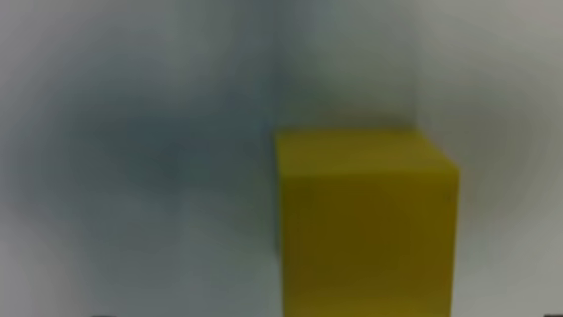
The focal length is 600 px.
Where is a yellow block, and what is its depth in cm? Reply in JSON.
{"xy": [368, 196], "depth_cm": 14.2}
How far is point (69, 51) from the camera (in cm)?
17.0
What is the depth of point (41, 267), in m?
0.19
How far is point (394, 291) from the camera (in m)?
0.15
